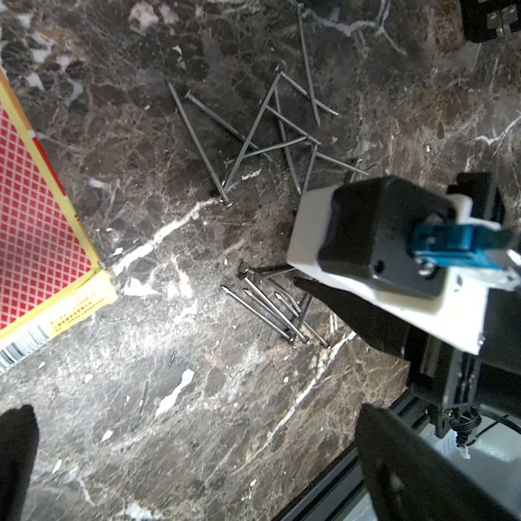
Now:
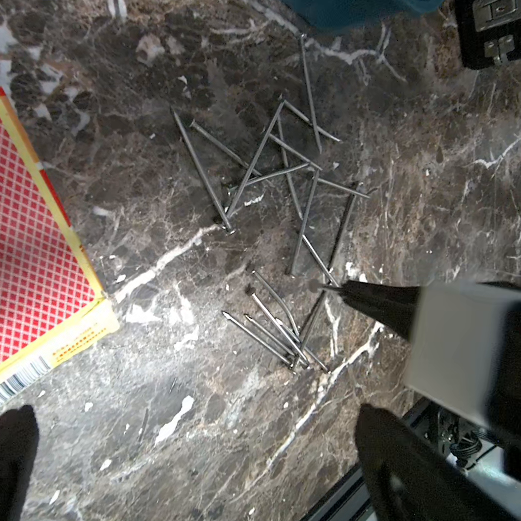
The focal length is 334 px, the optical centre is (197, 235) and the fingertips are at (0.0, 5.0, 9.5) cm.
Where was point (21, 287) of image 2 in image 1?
[17, 256]
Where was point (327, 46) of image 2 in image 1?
[325, 17]
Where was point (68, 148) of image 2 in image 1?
[61, 118]
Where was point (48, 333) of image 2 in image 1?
[46, 302]
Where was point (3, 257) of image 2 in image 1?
out of view
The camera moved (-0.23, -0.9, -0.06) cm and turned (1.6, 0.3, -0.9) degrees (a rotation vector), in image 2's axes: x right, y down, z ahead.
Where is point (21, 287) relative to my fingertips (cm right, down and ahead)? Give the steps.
Match in image 1: (17, 256)
Lens distortion: small, but non-square pixels can throw off triangulation
Estimated depth ~ 13.1 cm
Right of the camera = (x - centre x) * depth / focal length = (21 - 197) * 13.1 / 334 = -6.9 cm
Down from the camera = (y - centre y) * depth / focal length = (287 - 235) * 13.1 / 334 = 2.0 cm
Offset = (right, down, depth) - fingertips = (-6.9, 2.0, 13.1) - (0.0, 5.0, 9.5) = (-6.9, -3.0, 3.6) cm
Between the fingers? no
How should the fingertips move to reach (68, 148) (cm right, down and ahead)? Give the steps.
Match in image 1: (61, 118)
Lens distortion: small, but non-square pixels can throw off triangulation
Estimated depth ~ 15.4 cm
Right of the camera ~ -6.0 cm
Down from the camera ~ -3.7 cm
Offset = (right, down, depth) - fingertips = (-6.0, -3.7, 15.4) - (0.0, 5.0, 9.5) = (-6.0, -8.7, 5.9) cm
Between the fingers? no
